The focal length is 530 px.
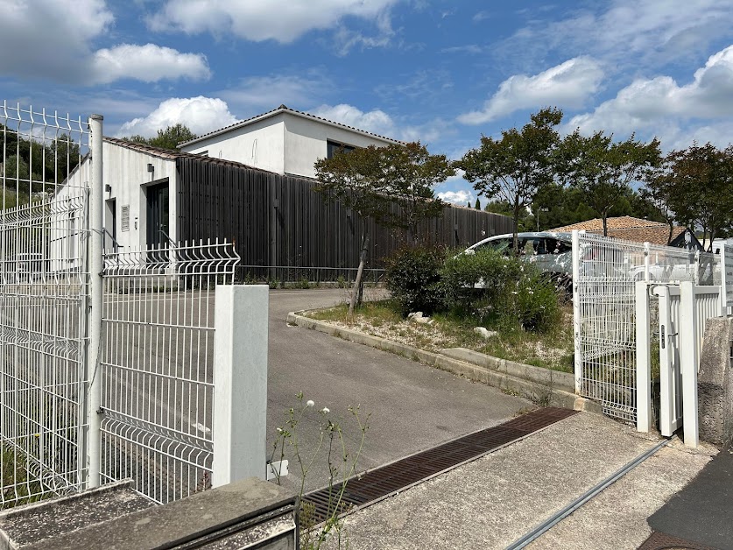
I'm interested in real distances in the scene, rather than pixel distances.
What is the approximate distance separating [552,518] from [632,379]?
316 centimetres

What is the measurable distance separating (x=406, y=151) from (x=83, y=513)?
9.89 m

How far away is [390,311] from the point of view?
36.6 feet

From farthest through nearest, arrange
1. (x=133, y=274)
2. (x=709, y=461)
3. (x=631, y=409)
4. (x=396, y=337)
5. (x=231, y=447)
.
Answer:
(x=396, y=337) → (x=631, y=409) → (x=709, y=461) → (x=133, y=274) → (x=231, y=447)

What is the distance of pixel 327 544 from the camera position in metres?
3.34

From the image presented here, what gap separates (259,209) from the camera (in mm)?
17531

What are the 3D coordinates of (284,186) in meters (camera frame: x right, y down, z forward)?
(-2.81, -3.01, 18.25)

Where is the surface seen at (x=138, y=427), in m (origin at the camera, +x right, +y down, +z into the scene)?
(-1.35, 0.90, 3.15)

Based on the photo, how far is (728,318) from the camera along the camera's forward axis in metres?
6.14

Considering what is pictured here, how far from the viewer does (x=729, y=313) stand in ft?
27.1

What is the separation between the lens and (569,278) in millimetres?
10984

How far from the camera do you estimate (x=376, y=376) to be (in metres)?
7.72

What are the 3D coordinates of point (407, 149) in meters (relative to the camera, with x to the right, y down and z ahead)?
(0.87, -2.66, 11.30)

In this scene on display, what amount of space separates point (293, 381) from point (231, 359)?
185 inches

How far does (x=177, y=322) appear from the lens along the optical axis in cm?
293

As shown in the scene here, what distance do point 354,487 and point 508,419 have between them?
2696 mm

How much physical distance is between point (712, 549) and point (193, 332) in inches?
139

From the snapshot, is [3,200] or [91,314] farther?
[3,200]

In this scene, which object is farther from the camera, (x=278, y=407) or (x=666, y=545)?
(x=278, y=407)

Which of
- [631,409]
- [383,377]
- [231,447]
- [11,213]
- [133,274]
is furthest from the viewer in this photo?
[383,377]

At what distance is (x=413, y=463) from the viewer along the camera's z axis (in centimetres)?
488

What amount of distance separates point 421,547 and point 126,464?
1.92 meters

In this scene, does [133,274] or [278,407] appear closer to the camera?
[133,274]
